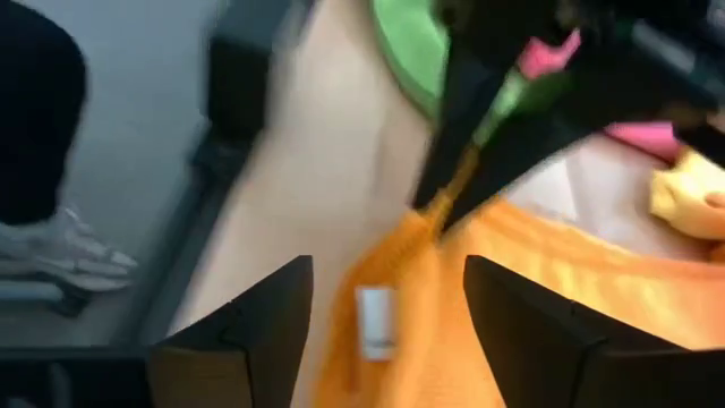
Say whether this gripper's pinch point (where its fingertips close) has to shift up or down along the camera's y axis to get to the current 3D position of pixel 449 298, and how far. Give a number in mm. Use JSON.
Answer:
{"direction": "down", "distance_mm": 23}

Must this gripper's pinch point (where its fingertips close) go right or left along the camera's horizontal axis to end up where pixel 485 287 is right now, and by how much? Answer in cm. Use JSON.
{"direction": "right", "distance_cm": 2.1}

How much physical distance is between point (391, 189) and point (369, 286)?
0.058 meters

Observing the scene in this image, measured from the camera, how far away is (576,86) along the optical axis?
0.101 m

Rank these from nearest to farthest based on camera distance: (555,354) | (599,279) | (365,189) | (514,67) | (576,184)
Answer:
(555,354) < (514,67) < (365,189) < (599,279) < (576,184)

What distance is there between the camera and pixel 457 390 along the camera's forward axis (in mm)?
144

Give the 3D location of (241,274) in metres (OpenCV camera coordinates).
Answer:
(-0.045, 0.026, 0.139)

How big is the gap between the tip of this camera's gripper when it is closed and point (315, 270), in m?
0.051

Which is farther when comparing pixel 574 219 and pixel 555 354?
pixel 574 219

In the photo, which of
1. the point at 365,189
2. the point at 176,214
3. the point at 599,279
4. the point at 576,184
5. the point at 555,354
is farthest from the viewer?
the point at 576,184

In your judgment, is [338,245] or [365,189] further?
[365,189]

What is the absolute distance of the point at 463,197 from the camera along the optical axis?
12.4cm

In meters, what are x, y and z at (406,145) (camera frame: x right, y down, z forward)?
(0.026, -0.034, 0.207)

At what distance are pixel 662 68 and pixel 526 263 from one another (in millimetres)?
121

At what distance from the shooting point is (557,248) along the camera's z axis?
205 mm

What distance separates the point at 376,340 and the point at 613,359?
0.092 m

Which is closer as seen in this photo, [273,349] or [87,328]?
[273,349]

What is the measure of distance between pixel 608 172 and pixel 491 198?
0.207m

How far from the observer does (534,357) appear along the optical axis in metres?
0.073

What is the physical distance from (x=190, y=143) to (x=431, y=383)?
0.139 metres

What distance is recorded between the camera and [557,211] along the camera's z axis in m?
0.227

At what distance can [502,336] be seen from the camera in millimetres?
85

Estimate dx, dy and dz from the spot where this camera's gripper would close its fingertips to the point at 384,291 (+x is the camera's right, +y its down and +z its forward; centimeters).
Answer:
(-0.1, 1.5, 3.5)

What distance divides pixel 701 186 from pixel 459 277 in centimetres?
20.6

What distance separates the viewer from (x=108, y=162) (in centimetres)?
14.2

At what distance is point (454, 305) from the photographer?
0.164 m

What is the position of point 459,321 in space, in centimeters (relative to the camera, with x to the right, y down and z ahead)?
(4.3, 5.0, 16.1)
